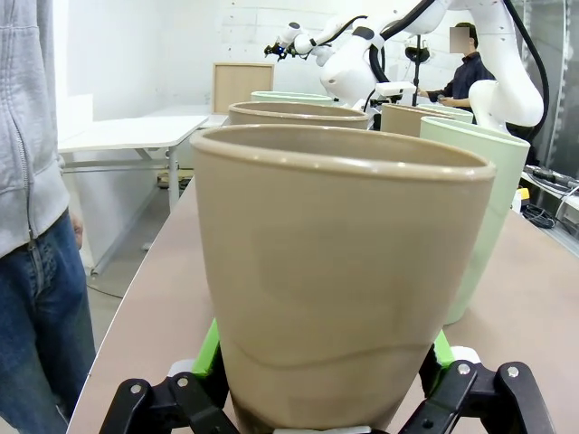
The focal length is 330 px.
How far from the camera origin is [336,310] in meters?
0.065

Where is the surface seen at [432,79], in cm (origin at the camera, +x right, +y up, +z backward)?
(166.6, 168.4, -334.1)

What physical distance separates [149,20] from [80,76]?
1.370 metres

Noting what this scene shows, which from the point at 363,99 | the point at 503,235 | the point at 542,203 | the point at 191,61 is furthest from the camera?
the point at 191,61

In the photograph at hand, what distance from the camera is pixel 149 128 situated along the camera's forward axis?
3.622 feet

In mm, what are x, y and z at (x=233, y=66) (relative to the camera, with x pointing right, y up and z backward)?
(-382, 1056, -2022)

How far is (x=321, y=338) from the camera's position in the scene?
0.069m

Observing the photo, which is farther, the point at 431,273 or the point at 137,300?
the point at 137,300

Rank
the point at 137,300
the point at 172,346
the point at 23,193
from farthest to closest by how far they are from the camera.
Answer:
the point at 23,193 → the point at 137,300 → the point at 172,346

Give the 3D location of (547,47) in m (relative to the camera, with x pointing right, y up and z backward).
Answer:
(2.932, 2.002, -2.490)

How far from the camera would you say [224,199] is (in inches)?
2.42

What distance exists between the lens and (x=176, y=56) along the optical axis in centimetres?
303.0

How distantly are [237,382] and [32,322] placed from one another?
1.552ft

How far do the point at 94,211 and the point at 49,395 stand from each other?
1.724 meters

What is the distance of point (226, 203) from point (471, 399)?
0.092 metres

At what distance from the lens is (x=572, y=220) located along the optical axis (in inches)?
31.88

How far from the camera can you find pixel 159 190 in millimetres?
3174

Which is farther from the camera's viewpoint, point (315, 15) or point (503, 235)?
point (315, 15)

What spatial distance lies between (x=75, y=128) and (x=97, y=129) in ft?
0.303

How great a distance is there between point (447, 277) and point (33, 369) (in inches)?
21.42

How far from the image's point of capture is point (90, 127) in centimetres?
114.6

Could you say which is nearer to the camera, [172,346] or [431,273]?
[431,273]

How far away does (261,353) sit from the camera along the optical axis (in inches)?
3.00
